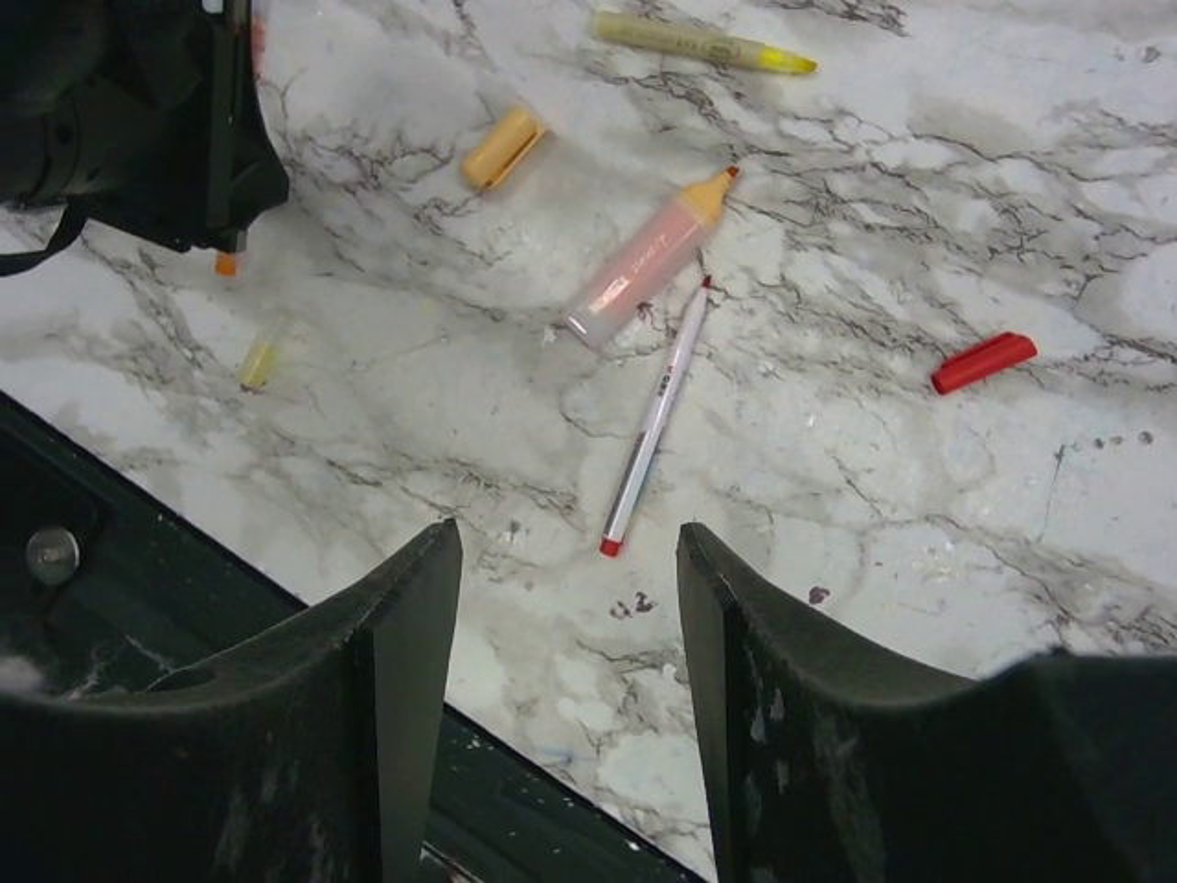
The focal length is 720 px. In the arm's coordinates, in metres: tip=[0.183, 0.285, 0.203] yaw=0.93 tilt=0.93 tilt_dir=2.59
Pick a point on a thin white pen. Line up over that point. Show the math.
Thin white pen: pixel (668, 387)
Going straight down, the gripper lands at: (634, 510)
Error right in the image ≈ 0.017 m
Error up in the image ≈ 0.055 m
Image right, in the arm's axes = (cos(yaw), sin(yaw)) = (cos(0.93), sin(0.93)) = (0.598, 0.802)
Image up, in the arm's axes = (-sin(yaw), cos(yaw)) = (-0.802, 0.598)
Move = error right × image right + error up × image up = 0.017 × (0.598, 0.802) + 0.055 × (-0.802, 0.598) = (-0.034, 0.047) m
New position = tip + move = (0.183, 0.285) + (-0.034, 0.047) = (0.149, 0.332) m
Distance to move = √((-0.034)² + 0.047²) = 0.058 m
Already lined up (within 0.02 m)? 0.058 ≥ 0.02, so no
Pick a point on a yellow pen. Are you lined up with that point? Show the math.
Yellow pen: pixel (718, 46)
Going straight down, the gripper lands at: (634, 510)
Error right in the image ≈ 0.043 m
Error up in the image ≈ 0.209 m
Image right, in the arm's axes = (cos(yaw), sin(yaw)) = (cos(0.93), sin(0.93)) = (0.598, 0.802)
Image up, in the arm's axes = (-sin(yaw), cos(yaw)) = (-0.802, 0.598)
Move = error right × image right + error up × image up = 0.043 × (0.598, 0.802) + 0.209 × (-0.802, 0.598) = (-0.142, 0.159) m
New position = tip + move = (0.183, 0.285) + (-0.142, 0.159) = (0.041, 0.444) m
Distance to move = √((-0.142)² + 0.159²) = 0.213 m
Lined up (within 0.02 m)? 0.213 ≥ 0.02, so no
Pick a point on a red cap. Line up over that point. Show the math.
Red cap: pixel (1003, 350)
Going straight down, the gripper lands at: (634, 510)
Error right in the image ≈ 0.161 m
Error up in the image ≈ 0.067 m
Image right, in the arm's axes = (cos(yaw), sin(yaw)) = (cos(0.93), sin(0.93)) = (0.598, 0.802)
Image up, in the arm's axes = (-sin(yaw), cos(yaw)) = (-0.802, 0.598)
Move = error right × image right + error up × image up = 0.161 × (0.598, 0.802) + 0.067 × (-0.802, 0.598) = (0.043, 0.169) m
New position = tip + move = (0.183, 0.285) + (0.043, 0.169) = (0.226, 0.454) m
Distance to move = √(0.043² + 0.169²) = 0.174 m
Already lined up (within 0.02 m)? 0.174 ≥ 0.02, so no
